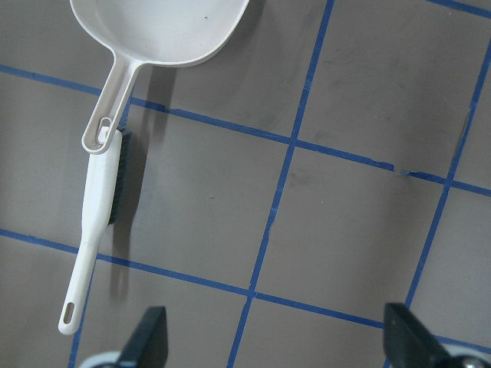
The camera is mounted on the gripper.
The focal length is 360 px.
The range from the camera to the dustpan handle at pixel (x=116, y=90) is 17.3 inches.
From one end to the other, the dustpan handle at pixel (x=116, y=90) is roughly 5.0 inches.
